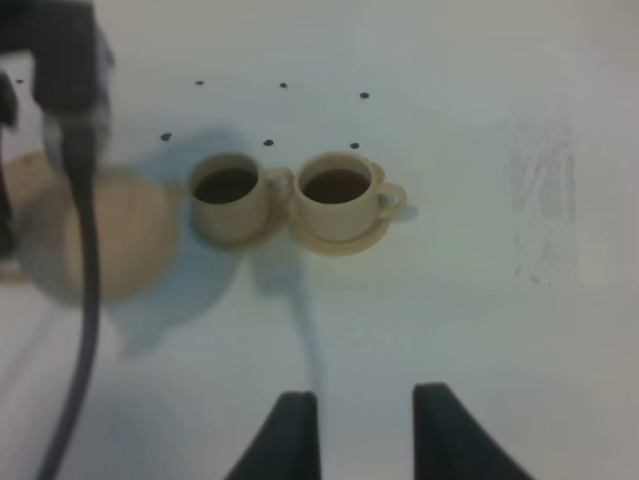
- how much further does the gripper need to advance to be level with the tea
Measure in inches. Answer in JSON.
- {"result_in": 12.1}
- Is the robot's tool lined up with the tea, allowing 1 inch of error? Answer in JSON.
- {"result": false}
